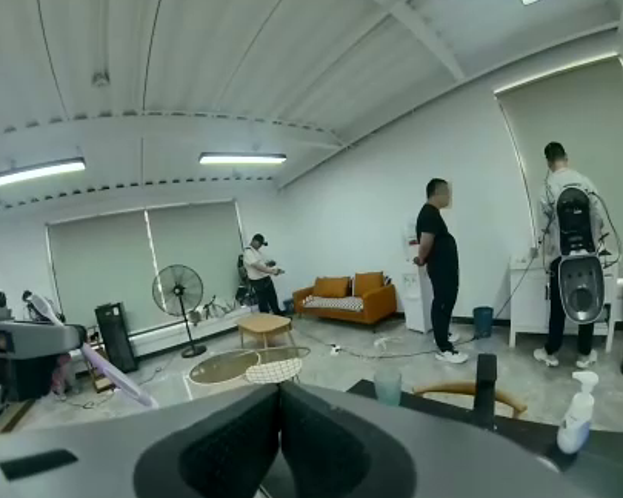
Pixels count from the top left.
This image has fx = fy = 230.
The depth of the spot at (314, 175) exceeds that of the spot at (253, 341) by 1.09 m.
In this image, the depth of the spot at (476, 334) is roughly 2.12 m.
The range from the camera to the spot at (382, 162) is 3.09 m.
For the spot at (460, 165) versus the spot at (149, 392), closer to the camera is the spot at (149, 392).
